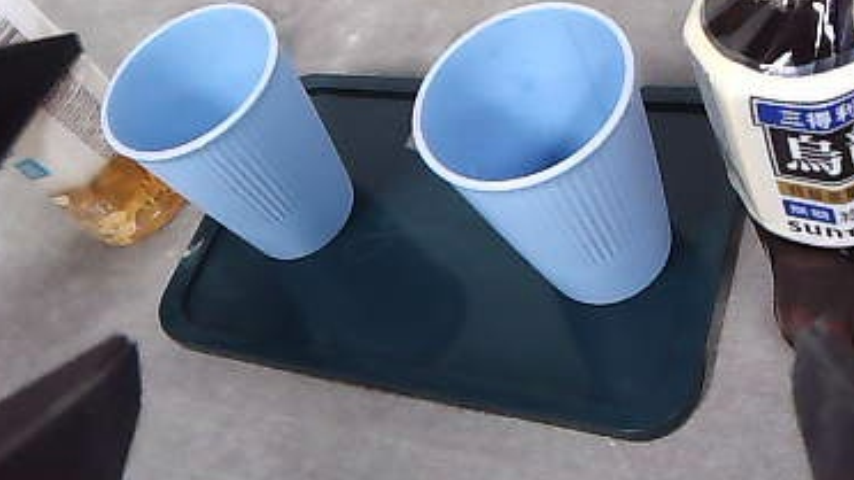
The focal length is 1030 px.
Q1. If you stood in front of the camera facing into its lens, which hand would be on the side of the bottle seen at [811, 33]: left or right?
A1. left

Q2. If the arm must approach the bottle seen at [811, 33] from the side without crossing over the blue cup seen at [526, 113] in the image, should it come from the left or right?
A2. right

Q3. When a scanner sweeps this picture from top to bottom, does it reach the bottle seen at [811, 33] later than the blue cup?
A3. no

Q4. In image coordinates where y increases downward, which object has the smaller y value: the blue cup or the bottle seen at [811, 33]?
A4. the bottle

